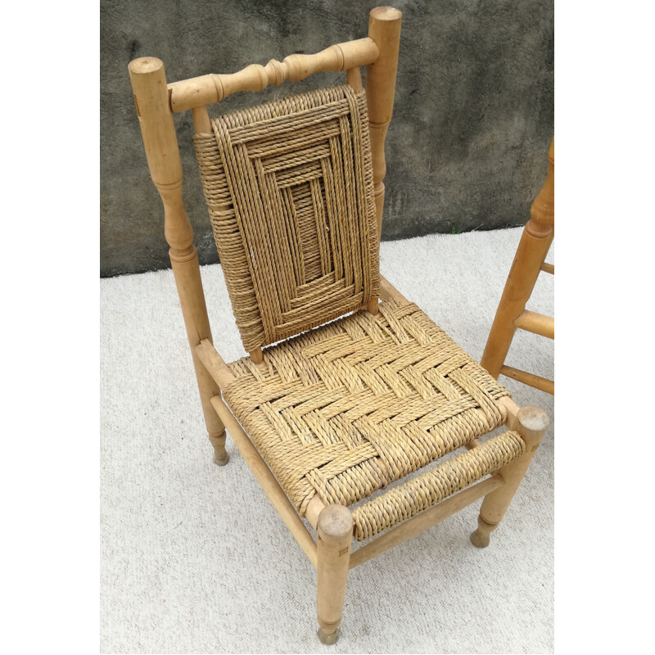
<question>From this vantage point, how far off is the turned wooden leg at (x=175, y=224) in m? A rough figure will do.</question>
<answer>1.8m</answer>
